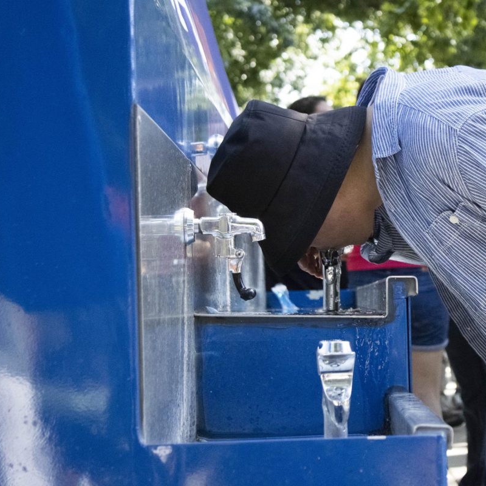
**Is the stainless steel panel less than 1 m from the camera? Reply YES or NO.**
NO

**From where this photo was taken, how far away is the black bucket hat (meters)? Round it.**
2.2 m

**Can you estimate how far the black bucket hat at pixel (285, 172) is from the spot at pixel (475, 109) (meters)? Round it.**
0.4 m

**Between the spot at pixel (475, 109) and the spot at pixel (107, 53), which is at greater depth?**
the spot at pixel (475, 109)

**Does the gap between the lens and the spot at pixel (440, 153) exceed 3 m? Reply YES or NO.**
NO

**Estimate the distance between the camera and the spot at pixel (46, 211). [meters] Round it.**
1.7 m

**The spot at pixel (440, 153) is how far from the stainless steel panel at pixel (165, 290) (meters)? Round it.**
0.5 m

